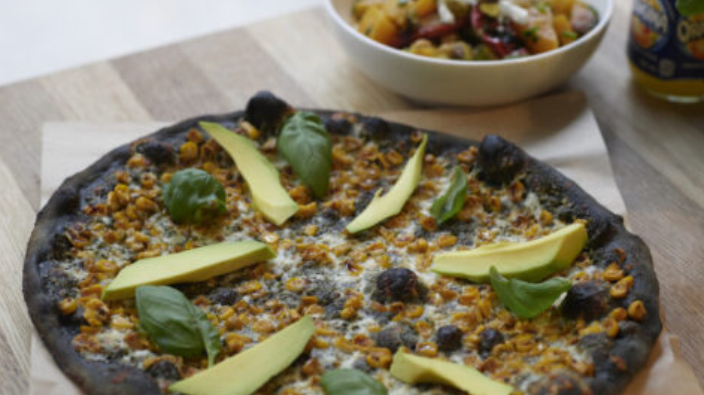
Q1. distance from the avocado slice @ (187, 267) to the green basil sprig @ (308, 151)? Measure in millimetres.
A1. Roughly 101 mm

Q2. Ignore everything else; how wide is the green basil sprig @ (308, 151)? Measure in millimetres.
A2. Roughly 24 mm

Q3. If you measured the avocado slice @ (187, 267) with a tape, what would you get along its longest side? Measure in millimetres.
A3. Roughly 83 mm

